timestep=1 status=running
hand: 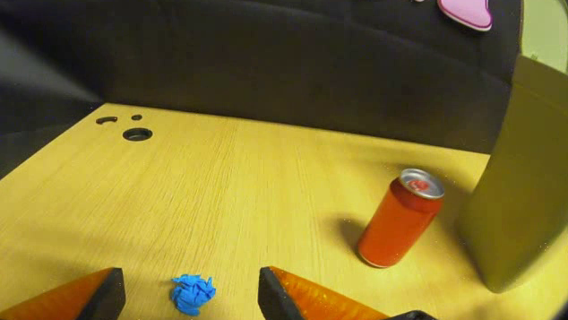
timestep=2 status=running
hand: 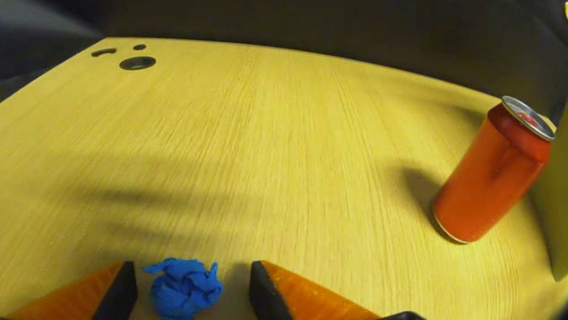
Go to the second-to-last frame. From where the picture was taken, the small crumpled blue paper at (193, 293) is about 20.9 centimeters away.
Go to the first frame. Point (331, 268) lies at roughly 29.2 centimeters from the camera.
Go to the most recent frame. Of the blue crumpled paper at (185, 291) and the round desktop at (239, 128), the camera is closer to the blue crumpled paper.
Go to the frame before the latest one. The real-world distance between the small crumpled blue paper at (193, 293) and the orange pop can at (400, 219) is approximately 20.9 centimeters.
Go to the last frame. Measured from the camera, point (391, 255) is 18.4 centimeters away.
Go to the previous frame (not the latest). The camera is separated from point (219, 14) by 40.9 centimeters.
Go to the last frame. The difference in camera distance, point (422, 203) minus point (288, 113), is -7.4 centimeters.
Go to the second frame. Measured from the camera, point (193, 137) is 24.4 centimeters away.
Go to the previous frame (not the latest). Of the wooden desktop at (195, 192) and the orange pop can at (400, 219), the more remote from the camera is the wooden desktop.
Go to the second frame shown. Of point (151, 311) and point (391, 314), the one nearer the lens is point (151, 311).
